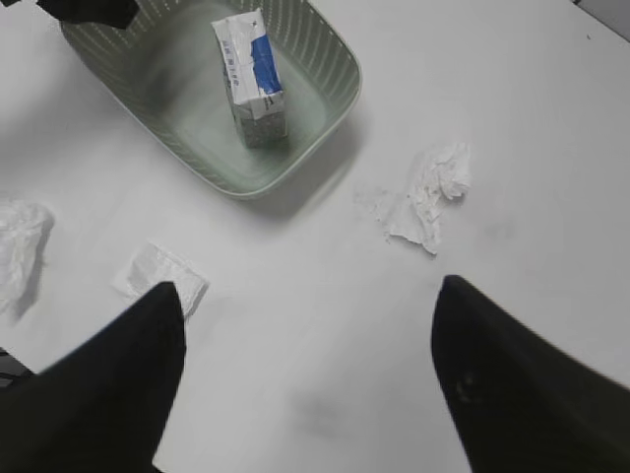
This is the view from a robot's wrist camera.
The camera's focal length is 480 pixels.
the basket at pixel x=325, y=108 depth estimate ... 0.435 m.
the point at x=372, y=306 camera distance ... 0.416 m.
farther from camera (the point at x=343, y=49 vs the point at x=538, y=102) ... The point at x=538, y=102.
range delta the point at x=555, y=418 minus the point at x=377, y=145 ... -0.366 m.
